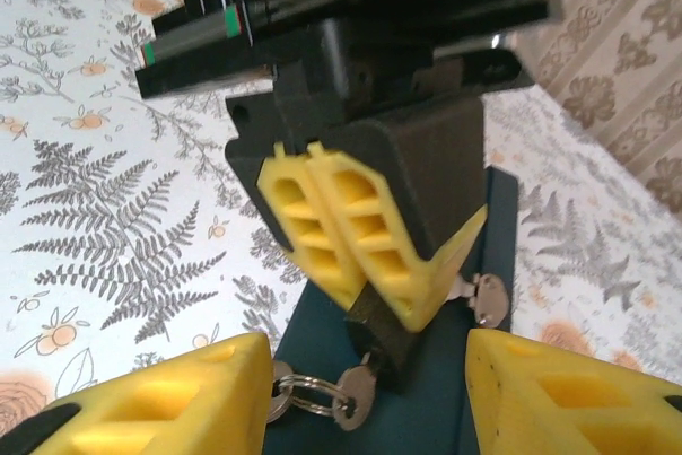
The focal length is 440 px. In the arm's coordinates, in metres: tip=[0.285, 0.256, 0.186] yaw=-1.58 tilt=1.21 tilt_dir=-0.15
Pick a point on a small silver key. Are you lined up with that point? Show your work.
Small silver key: at (357, 382)
Where the gripper would land if it went straight down: (329, 395)
Error right in the image ≈ 0.007 m
Error up in the image ≈ 0.004 m
Image right, in the arm's axes = (cos(yaw), sin(yaw)) = (cos(-1.58), sin(-1.58)) = (-0.009, -1.000)
Image up, in the arm's axes = (-sin(yaw), cos(yaw)) = (1.000, -0.009)
Move = error right · image right + error up · image up = 0.007 · (-0.009, -1.000) + 0.004 · (1.000, -0.009) = (0.004, -0.007) m
Goal = tip + move = (0.285, 0.256) + (0.004, -0.007) = (0.289, 0.249) m
Distance to move = √(0.004² + (-0.007)²) = 0.008 m
Lined up (within 0.02 m)? 0.008 < 0.02, so yes
